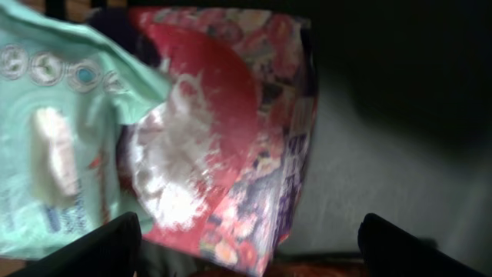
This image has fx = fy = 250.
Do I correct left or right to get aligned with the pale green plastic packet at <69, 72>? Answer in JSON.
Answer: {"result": "left"}
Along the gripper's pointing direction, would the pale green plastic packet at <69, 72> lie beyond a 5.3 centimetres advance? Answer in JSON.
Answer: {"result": false}
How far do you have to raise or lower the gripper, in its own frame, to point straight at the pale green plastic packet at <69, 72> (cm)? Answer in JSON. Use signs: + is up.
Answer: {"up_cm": 5.2}
